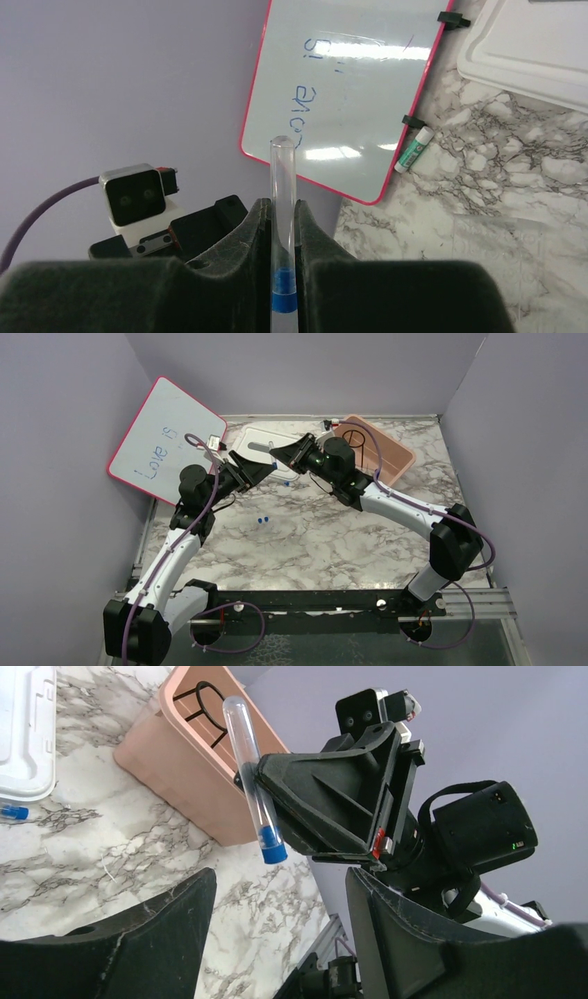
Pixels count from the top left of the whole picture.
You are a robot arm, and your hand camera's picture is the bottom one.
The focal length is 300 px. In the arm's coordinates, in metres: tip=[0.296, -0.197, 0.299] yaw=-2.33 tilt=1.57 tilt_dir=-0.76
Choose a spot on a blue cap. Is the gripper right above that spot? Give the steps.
Blue cap: at (274, 852)
Spot straight below the gripper: (17, 970)
Gap right in the picture ≈ -0.005 m, ignoring height (the point only appears right of the landing spot because of the viewpoint)
Gap up in the picture ≈ 0.011 m
Picture right, in the arm's axes = (cos(yaw), sin(yaw)) = (cos(-2.33), sin(-2.33)) = (-0.688, -0.725)
Picture up, in the arm's axes = (-sin(yaw), cos(yaw)) = (0.725, -0.688)
Move = gap right · picture right + gap up · picture up = -0.005 · (-0.688, -0.725) + 0.011 · (0.725, -0.688) = (0.011, -0.004) m
Goal = tip + move = (0.296, -0.197) + (0.011, -0.004) = (0.307, -0.201) m
Length of the move = √(0.011² + (-0.004)²) = 0.012 m
Lined up (within 0.02 m)? 0.012 < 0.02, so yes
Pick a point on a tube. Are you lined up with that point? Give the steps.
Tube: at (248, 763)
Spot straight below the gripper: (17, 970)
Gap right in the picture ≈ -0.039 m, ignoring height (the point only appears right of the landing spot because of the viewpoint)
Gap up in the picture ≈ 0.041 m
Picture right, in the arm's axes = (cos(yaw), sin(yaw)) = (cos(-2.33), sin(-2.33)) = (-0.688, -0.725)
Picture up, in the arm's axes = (-sin(yaw), cos(yaw)) = (0.725, -0.688)
Move = gap right · picture right + gap up · picture up = -0.039 · (-0.688, -0.725) + 0.041 · (0.725, -0.688) = (0.057, 0.000) m
Goal = tip + move = (0.296, -0.197) + (0.057, 0.000) = (0.353, -0.197) m
Length of the move = √(0.057² + 0.000²) = 0.057 m
Lined up (within 0.02 m)? 0.057 ≥ 0.02, so no
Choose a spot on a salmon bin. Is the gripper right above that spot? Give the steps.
Salmon bin: at (165, 763)
Spot straight below the gripper: (17, 970)
Gap right in the picture ≈ 0.012 m
Gap up in the picture ≈ 0.255 m
Picture right, in the arm's axes = (cos(yaw), sin(yaw)) = (cos(-2.33), sin(-2.33)) = (-0.688, -0.725)
Picture up, in the arm's axes = (-sin(yaw), cos(yaw)) = (0.725, -0.688)
Move = gap right · picture right + gap up · picture up = 0.012 · (-0.688, -0.725) + 0.255 · (0.725, -0.688) = (0.177, -0.184) m
Goal = tip + move = (0.296, -0.197) + (0.177, -0.184) = (0.473, -0.381) m
Length of the move = √(0.177² + (-0.184)²) = 0.255 m
Lined up (within 0.02 m)? 0.255 ≥ 0.02, so no
